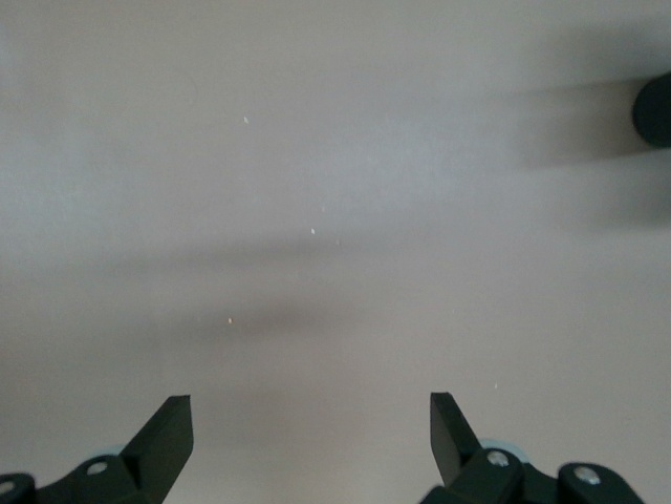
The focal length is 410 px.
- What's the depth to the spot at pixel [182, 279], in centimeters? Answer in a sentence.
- That's 57.0 cm.
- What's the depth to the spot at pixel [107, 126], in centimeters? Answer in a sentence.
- That's 54.3 cm.
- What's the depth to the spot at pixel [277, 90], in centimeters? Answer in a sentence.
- That's 53.5 cm.
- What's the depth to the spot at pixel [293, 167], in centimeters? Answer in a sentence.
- That's 54.8 cm.
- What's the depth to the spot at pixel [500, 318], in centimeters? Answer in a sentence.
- That's 57.3 cm.
